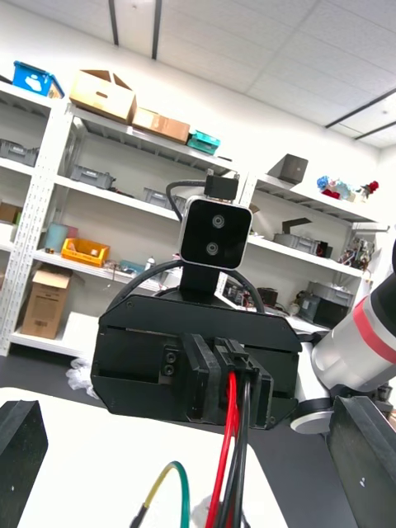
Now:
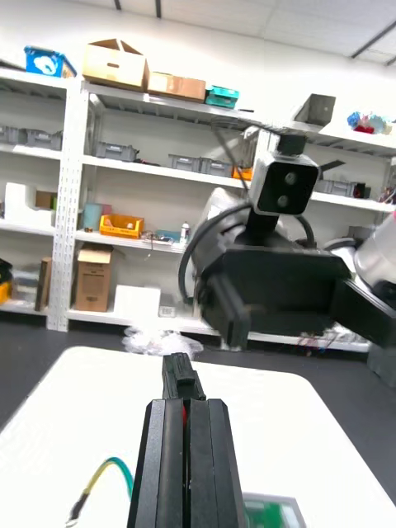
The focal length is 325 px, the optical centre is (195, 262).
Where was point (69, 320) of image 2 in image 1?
[12, 344]
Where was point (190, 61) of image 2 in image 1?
[178, 104]
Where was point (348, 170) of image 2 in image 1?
[313, 228]
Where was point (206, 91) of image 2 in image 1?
[189, 135]
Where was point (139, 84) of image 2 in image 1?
[125, 117]
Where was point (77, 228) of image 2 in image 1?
[38, 248]
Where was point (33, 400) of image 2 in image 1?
out of view
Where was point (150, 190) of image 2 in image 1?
[120, 220]
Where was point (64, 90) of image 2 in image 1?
[49, 109]
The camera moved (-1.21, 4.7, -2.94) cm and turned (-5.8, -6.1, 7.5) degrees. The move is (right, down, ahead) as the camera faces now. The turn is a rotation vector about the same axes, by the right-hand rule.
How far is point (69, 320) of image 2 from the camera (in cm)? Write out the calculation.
Match in image 1: (12, 344)
Lens distortion: small
Corrected for the turn = (12, 344) rotated by (5.8, 6.1, -7.5) degrees = (68, 326)
Parallax in y = 326 − 320 = 6 px, too small to triangulate
Depth ≈ 270.2 cm
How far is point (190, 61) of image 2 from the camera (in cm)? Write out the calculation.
Match in image 1: (178, 104)
Lens distortion: small
Corrected for the turn = (178, 104) rotated by (5.8, 6.1, -7.5) degrees = (189, 63)
Parallax in y = 63 − 61 = 2 px, too small to triangulate
Depth ≈ 275.6 cm
